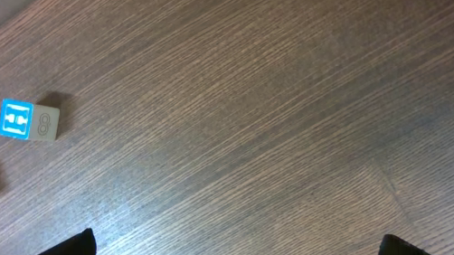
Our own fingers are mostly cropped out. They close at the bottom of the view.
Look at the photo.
Question: Relative to where the hand is now, is the blue-printed cube seen at (29, 120) left or right?
Answer: left

Question: Is the blue-printed cube seen at (29, 120) still farther away than 100 millimeters along the line the tool tip is pointing? (yes/no)
Answer: Yes

